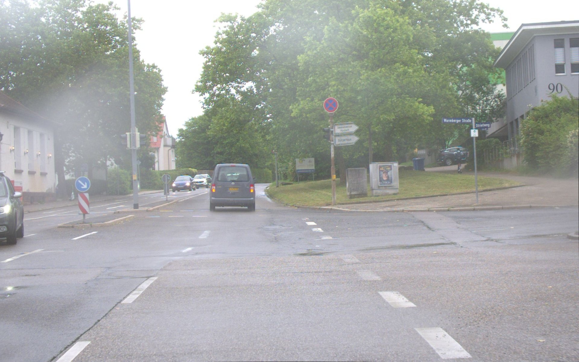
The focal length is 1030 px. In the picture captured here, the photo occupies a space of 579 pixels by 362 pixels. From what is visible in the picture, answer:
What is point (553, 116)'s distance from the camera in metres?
52.5

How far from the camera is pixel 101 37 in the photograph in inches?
2881

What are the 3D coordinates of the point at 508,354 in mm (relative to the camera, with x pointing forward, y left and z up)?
(8553, -1829, -1457)

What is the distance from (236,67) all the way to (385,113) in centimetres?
1562

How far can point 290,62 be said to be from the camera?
198 ft

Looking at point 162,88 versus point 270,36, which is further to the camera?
point 162,88

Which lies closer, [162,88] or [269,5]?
[269,5]

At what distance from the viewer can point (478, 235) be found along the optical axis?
23939 mm

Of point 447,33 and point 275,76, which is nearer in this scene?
point 275,76

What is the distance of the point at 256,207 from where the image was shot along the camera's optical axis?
3934cm

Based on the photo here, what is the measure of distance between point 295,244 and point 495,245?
441 centimetres

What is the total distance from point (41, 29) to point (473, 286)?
211 feet

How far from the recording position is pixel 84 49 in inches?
2755

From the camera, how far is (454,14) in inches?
3042

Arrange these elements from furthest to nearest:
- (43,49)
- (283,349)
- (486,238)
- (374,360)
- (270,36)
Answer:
(43,49) > (270,36) > (486,238) > (283,349) > (374,360)

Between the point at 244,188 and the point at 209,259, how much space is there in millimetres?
19442

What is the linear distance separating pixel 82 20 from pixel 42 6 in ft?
18.0

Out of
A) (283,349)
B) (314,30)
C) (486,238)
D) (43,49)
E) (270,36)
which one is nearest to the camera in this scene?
(283,349)

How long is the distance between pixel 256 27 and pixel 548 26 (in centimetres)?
1652

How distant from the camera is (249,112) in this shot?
61564 mm

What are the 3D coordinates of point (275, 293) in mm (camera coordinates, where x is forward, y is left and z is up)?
(13358, 153, -1487)

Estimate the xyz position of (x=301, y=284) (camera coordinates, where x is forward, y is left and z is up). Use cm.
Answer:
(1450, -20, -149)

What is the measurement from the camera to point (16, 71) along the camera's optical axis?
2783 inches
